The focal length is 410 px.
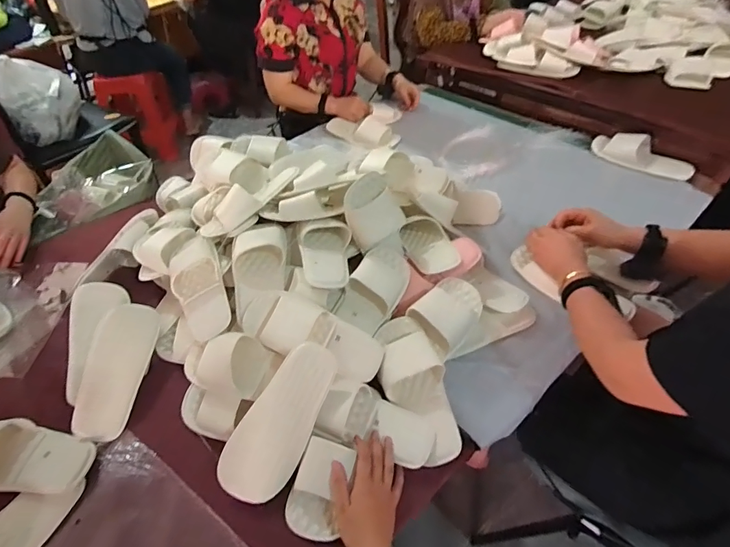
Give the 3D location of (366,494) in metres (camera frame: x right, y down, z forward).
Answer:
(0.000, 0.287, 0.540)

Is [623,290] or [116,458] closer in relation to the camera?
[116,458]

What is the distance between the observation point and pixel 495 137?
3.958 feet

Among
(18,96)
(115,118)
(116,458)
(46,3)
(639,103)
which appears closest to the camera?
(116,458)

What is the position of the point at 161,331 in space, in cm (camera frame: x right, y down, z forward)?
(-36.9, 10.5, 71.2)

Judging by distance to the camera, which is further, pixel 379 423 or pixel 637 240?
pixel 637 240

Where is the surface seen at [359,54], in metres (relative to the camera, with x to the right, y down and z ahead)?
(-0.025, -0.724, 1.370)

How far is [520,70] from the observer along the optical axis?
4.240ft

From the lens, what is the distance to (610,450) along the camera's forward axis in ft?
2.21

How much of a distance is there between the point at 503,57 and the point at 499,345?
3.180 feet

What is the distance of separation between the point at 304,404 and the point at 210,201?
1.668 ft

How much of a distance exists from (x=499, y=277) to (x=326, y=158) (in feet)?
1.62

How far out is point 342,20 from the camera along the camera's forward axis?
4.190ft

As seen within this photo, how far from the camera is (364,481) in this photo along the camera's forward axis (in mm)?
548

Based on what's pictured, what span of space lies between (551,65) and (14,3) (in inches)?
100.81

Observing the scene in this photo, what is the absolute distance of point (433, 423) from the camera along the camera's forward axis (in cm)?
63.6

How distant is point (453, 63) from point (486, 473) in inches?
49.98

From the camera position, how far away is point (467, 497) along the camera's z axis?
1109 mm

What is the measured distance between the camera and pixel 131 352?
64.2 centimetres

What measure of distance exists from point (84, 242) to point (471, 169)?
991 mm

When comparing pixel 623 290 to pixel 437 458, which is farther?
pixel 623 290

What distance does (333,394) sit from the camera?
1.974ft

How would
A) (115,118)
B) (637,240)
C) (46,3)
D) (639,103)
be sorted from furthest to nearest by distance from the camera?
(46,3) > (115,118) > (639,103) > (637,240)
